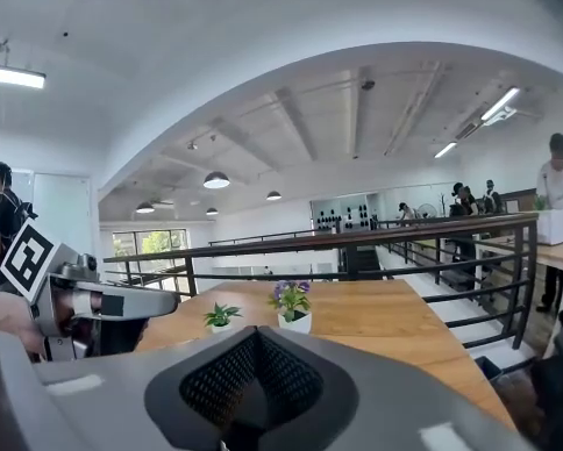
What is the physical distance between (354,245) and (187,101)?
1.83 metres

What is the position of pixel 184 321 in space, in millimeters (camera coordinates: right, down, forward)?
(-339, 337, 509)

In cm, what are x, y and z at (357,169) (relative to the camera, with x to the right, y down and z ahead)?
(244.0, -181.5, 540.2)

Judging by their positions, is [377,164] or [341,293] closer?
[341,293]

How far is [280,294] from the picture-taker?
0.43m

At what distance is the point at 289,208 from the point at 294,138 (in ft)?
8.19

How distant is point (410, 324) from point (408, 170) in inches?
242.51

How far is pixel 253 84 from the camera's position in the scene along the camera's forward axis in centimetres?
113.5

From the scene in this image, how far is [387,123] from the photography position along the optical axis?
3.69 meters

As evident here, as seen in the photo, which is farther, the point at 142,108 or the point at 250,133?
the point at 250,133

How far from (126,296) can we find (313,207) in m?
6.59

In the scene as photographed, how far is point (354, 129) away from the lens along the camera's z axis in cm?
398.6

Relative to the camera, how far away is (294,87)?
109.12 inches

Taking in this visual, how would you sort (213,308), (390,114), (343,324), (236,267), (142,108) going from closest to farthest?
1. (343,324)
2. (213,308)
3. (142,108)
4. (390,114)
5. (236,267)

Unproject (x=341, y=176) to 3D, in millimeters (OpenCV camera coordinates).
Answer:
(1951, -1614, 5595)

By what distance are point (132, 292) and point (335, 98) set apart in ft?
13.71

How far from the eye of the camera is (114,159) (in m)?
1.92

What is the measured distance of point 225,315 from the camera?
1.473ft

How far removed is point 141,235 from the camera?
4.82m

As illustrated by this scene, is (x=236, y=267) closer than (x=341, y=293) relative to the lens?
No

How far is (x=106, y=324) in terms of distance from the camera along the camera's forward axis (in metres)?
0.11

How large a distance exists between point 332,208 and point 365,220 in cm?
129.7

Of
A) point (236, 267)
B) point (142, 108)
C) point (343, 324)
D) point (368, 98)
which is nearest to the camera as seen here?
point (343, 324)
